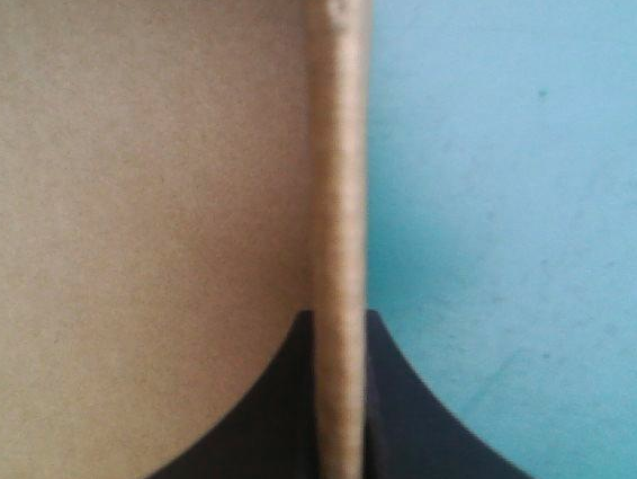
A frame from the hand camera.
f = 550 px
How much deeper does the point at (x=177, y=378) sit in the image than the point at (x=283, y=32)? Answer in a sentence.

Along the optical axis, the point at (x=177, y=378) lies beyond the point at (x=283, y=32) by 2.6 centimetres.

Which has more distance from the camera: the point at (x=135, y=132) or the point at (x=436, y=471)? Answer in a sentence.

In terms of distance to the camera, between the point at (x=436, y=471) and the point at (x=135, y=132) the larger belongs to the point at (x=135, y=132).

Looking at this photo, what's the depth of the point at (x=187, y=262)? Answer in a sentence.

Along the camera's viewing axis, the point at (x=187, y=262) is 18.3 centimetres out.

